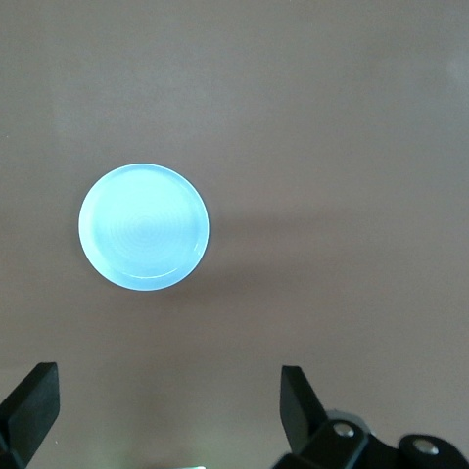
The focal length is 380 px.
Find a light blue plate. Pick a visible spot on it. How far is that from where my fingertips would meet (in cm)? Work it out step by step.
Where the fingertips would meet: pixel (173, 374), depth ~ 16.4 cm
Light blue plate: pixel (142, 220), depth ~ 54.9 cm
Forward = object depth - fingertip depth = 54.9 - 16.4 = 38.5 cm
Right of the fingertips ~ -7.0 cm
Down from the fingertips ~ -8.3 cm
Distance = sqrt(forward**2 + right**2 + down**2) = sqrt(38.5**2 + (-7.0)**2 + (-8.3)**2) = 40.0 cm
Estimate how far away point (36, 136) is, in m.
0.523
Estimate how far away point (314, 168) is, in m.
0.548
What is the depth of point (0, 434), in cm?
11.1
